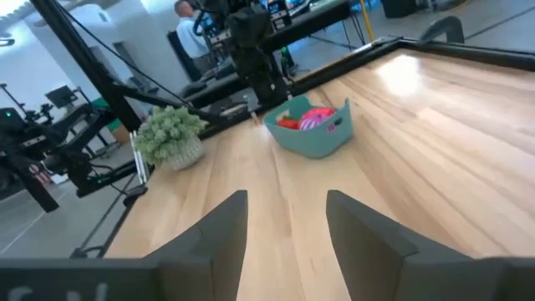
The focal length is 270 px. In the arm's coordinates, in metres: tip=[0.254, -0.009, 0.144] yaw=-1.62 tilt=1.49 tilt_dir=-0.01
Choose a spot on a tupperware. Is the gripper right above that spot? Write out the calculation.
Tupperware: pixel (311, 140)
Spot straight below the gripper: below the image
Offset right in the image ≈ 0.008 m
Offset up in the image ≈ 0.278 m
Image right, in the arm's axes = (cos(yaw), sin(yaw)) = (cos(-1.62), sin(-1.62)) = (-0.049, -0.999)
Image up, in the arm's axes = (-sin(yaw), cos(yaw)) = (0.999, -0.049)
Move = offset right × image right + offset up × image up = 0.008 × (-0.049, -0.999) + 0.278 × (0.999, -0.049) = (0.277, -0.022) m
Target = tip + move = (0.254, -0.009) + (0.277, -0.022) = (0.531, -0.031) m
Length of the move = √(0.277² + (-0.022)²) = 0.278 m
Lined up (within 0.02 m)? 0.278 ≥ 0.02, so no
